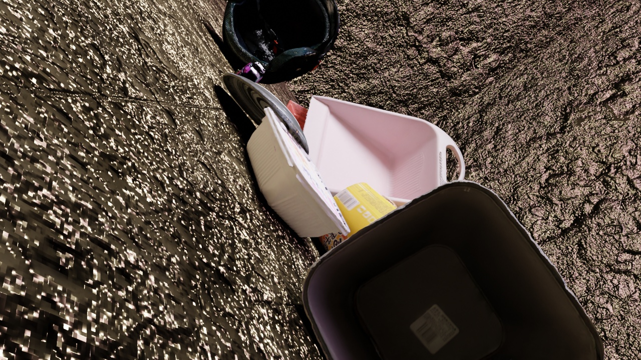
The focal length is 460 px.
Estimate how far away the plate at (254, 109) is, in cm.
71.1
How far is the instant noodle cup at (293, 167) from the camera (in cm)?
59.5
